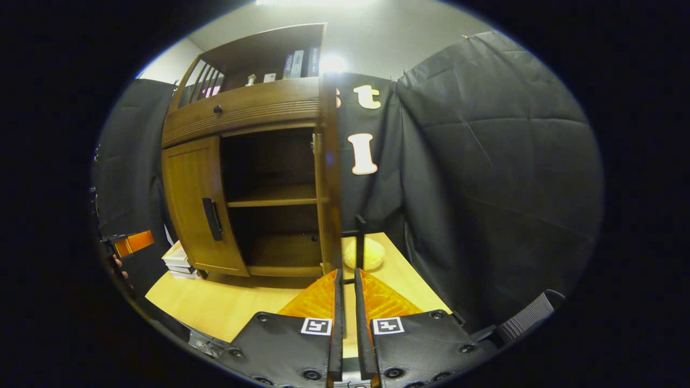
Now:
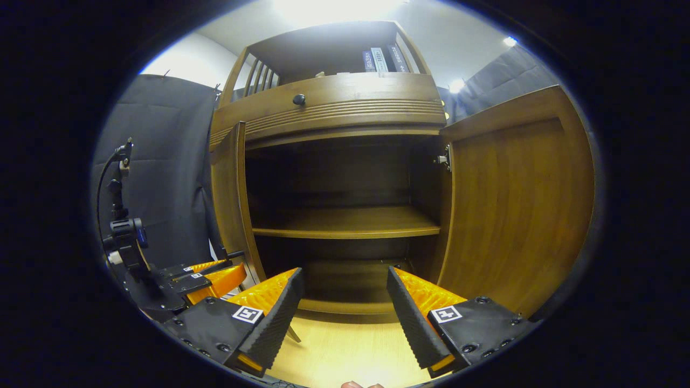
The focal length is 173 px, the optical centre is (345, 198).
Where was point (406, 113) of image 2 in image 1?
[288, 112]
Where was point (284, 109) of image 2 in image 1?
[209, 115]
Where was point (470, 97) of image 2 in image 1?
[405, 87]
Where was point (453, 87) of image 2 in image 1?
[394, 77]
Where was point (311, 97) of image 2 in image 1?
[227, 106]
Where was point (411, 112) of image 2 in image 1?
[292, 111]
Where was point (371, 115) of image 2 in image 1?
[263, 116]
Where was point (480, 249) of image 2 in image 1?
[325, 213]
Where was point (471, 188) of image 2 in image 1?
[322, 168]
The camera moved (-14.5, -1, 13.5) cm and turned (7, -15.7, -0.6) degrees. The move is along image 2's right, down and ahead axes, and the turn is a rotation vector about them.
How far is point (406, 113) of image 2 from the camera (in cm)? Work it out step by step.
Same point in image 1: (288, 112)
Lens distortion: too large to triangulate
Depth ≈ 27.4 cm
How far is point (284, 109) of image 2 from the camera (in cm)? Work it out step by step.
Same point in image 1: (209, 115)
Lens distortion: too large to triangulate
Depth ≈ 30.1 cm
